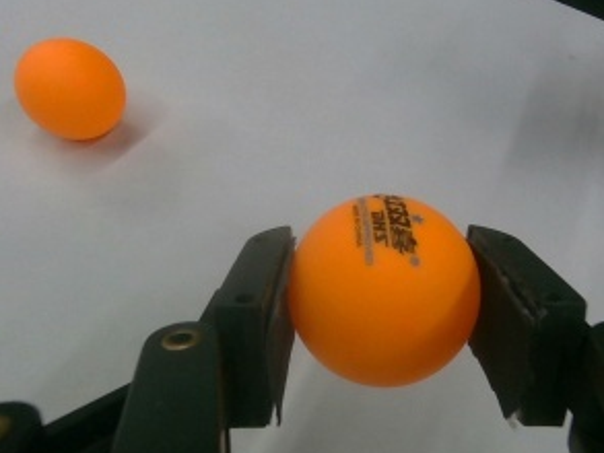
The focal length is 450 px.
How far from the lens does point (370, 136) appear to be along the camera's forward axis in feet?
0.764

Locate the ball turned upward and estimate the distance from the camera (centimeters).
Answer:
[382,289], 6.6 centimeters

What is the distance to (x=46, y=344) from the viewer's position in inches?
5.97

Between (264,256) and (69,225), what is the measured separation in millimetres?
125

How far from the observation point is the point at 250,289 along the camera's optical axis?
0.243 feet

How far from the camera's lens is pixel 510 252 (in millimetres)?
80

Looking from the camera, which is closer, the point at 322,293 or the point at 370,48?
the point at 322,293

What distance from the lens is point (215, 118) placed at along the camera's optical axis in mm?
226

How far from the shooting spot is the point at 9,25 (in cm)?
24.7

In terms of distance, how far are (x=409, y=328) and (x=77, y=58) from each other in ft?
0.569

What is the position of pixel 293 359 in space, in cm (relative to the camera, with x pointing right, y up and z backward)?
(-0.3, -4.7, -15.7)

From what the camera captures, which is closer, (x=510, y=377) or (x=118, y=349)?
(x=510, y=377)

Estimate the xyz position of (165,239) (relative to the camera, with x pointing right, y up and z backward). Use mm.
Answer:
(-53, -5, -181)

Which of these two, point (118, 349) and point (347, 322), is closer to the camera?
point (347, 322)

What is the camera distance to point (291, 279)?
0.082 metres

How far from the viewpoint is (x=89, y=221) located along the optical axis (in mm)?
182

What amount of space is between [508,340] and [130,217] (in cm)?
15.5
